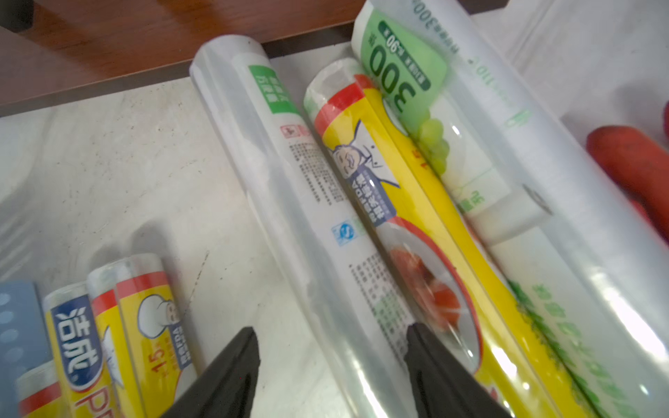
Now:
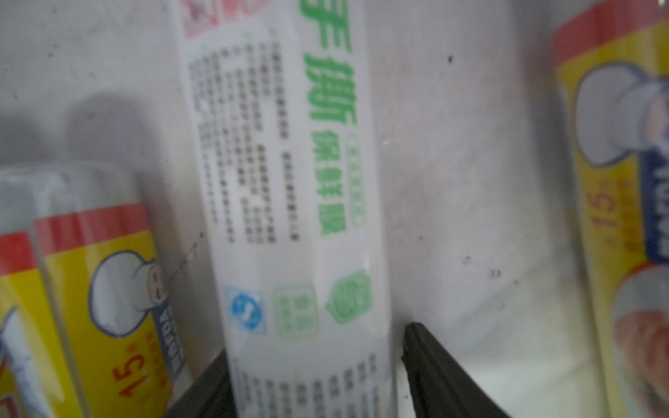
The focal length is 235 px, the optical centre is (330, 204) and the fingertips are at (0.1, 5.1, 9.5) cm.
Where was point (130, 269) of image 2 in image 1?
[156, 304]
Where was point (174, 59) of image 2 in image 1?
[178, 195]
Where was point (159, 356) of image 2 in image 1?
[172, 352]
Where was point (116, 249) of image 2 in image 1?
[149, 293]
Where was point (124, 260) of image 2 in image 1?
[153, 299]
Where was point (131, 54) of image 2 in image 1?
[157, 200]
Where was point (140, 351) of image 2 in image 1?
[162, 347]
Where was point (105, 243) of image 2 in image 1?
[144, 291]
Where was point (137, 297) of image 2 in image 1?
[160, 318]
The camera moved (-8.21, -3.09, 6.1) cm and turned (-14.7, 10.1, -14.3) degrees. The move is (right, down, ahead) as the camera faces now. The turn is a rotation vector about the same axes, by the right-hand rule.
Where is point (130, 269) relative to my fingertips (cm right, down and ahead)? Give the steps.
Same point in image 1: (156, 304)
Lens distortion: small, but non-square pixels can throw off triangulation
Depth ≈ 8.1 cm
Right of the camera = (x − centre x) × depth ÷ focal length = (130 − 330) × 8.1 ÷ 235 = -6.9 cm
Down from the camera = (y − centre y) × depth ÷ focal length = (269 − 204) × 8.1 ÷ 235 = 2.2 cm
From the fingertips = (right, down, depth) − fingertips = (-6.9, 2.2, 8.1) − (0.1, 5.1, 9.5) = (-7.0, -2.9, -1.4) cm
Between the fingers? no
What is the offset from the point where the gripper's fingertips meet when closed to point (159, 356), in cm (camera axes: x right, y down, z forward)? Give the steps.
Same point in image 1: (172, 352)
Lens distortion: small
Without the rotation = (172, 352) rotated by (14.7, -10.1, 14.3) degrees = (98, 246)
Disparity in y = 246 − 356 = -110 px
Pixels from centre = 246 − 204 = 42 px
Depth = (focal length × move down − pixels from centre × move ahead) ÷ disparity = (235 × (-3.09) − 42 × 6.1) ÷ (-110) = (-726.15 − 256.2) ÷ (-110) = -982.35 ÷ (-110) = 8.9 cm
Right of the camera ≈ -6.5 cm
Down from the camera ≈ 5.4 cm
From the fingertips = (right, down, depth) − fingertips = (-6.5, 5.4, 8.9) − (0.1, 5.1, 9.5) = (-6.6, 0.3, -0.6) cm
Between the fingers? no
